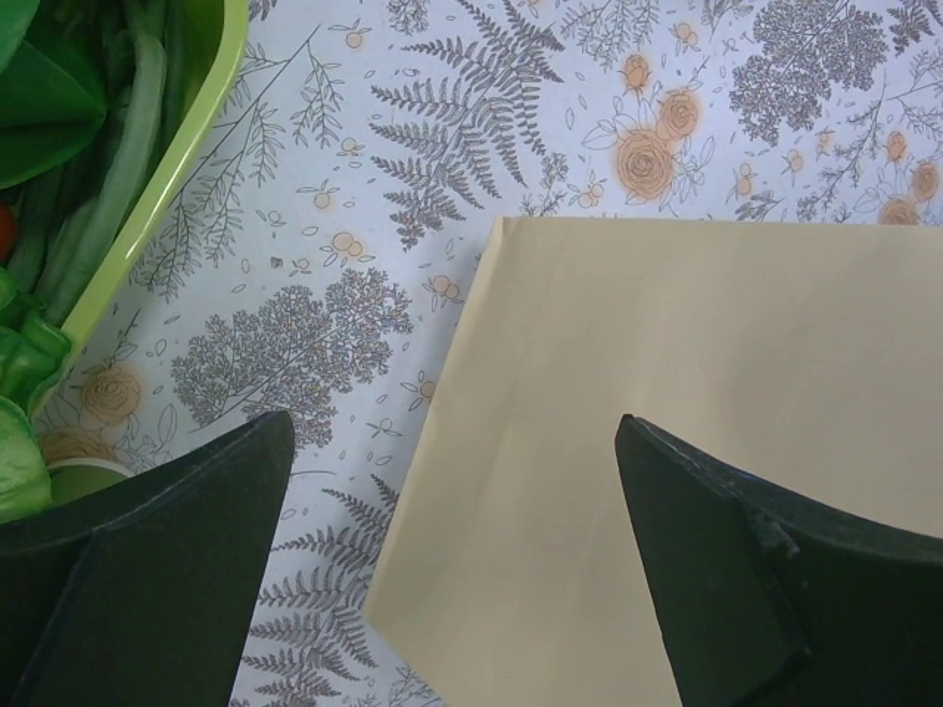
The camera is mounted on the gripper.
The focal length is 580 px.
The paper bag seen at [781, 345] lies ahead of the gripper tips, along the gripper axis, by 0.038 metres.
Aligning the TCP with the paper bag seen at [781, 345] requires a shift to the right.
